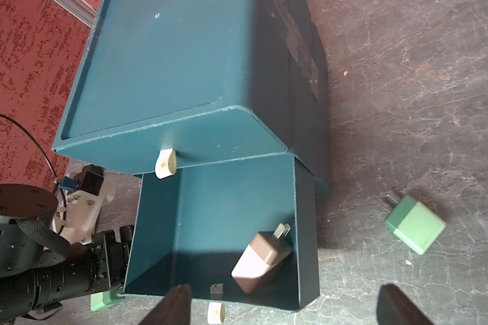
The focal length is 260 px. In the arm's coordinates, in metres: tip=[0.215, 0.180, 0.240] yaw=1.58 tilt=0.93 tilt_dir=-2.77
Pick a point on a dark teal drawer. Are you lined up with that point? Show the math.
Dark teal drawer: at (175, 49)
Where the gripper would land if it went straight down: (368, 279)
Error right in the picture: about -0.090 m
Error up in the picture: about 0.148 m
Picture right, in the arm's axes = (cos(yaw), sin(yaw)) = (cos(1.58), sin(1.58)) = (-0.009, 1.000)
Picture up, in the arm's axes = (-sin(yaw), cos(yaw)) = (-1.000, -0.009)
Move = error right * picture right + error up * picture up = -0.090 * (-0.009, 1.000) + 0.148 * (-1.000, -0.009) = (-0.147, -0.091) m
Goal = tip + move = (0.215, 0.180) + (-0.147, -0.091) = (0.068, 0.089) m
Distance to move = sqrt((-0.147)^2 + (-0.091)^2) = 0.173 m
Lined up (within 0.02 m)? 0.173 >= 0.02, so no
